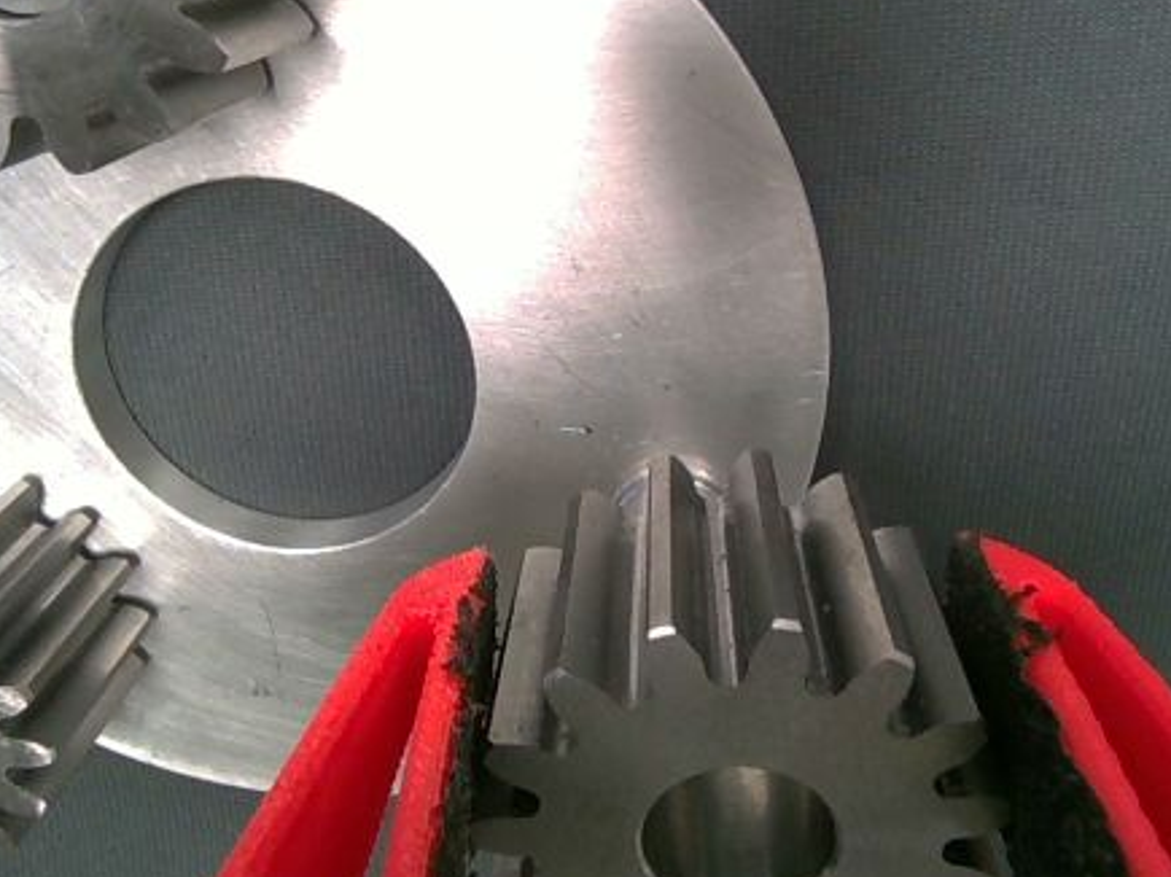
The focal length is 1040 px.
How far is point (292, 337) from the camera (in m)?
0.132
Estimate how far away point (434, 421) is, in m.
0.136
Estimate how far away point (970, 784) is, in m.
0.079
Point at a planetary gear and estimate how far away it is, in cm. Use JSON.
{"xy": [738, 722], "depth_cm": 7.5}
